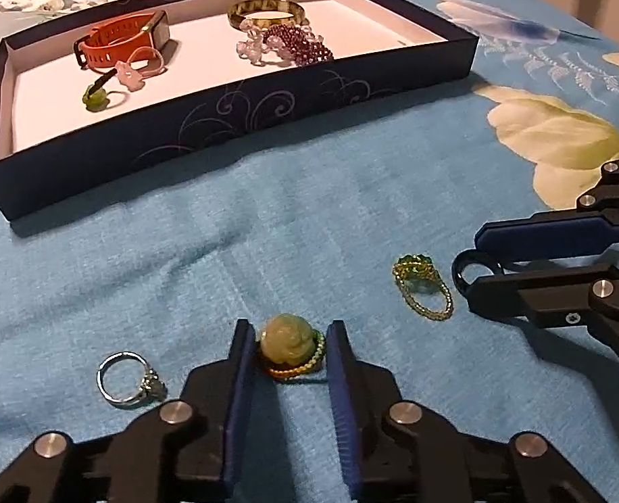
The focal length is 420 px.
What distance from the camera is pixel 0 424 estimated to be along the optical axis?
9.8 cm

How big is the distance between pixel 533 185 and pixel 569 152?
0.182ft

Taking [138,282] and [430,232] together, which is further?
[430,232]

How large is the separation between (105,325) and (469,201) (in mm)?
160

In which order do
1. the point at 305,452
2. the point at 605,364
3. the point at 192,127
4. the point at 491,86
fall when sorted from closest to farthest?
the point at 305,452
the point at 605,364
the point at 192,127
the point at 491,86

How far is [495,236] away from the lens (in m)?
0.151

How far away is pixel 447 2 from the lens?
1.245 ft

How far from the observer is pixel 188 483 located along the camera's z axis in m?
0.067

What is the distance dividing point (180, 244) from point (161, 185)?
36 millimetres

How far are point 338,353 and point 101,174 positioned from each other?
0.429 ft

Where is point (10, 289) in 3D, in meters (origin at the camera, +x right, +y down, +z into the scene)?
(-0.115, 0.017, 0.131)

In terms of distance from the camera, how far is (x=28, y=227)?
151 mm

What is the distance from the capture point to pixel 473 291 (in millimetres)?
140

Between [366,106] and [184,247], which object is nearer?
[184,247]

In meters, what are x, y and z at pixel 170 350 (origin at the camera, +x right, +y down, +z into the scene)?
(-0.044, 0.032, 0.126)

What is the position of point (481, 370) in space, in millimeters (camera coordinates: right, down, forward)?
(59, 41, 129)

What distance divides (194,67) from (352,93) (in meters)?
0.104

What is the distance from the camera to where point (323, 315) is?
0.139 meters

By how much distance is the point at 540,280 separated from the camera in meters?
0.123

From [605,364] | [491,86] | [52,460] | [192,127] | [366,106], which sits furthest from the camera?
[491,86]

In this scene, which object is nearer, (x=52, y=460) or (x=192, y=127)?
(x=52, y=460)

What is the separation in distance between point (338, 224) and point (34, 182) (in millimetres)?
130

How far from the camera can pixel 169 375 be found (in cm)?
12.0
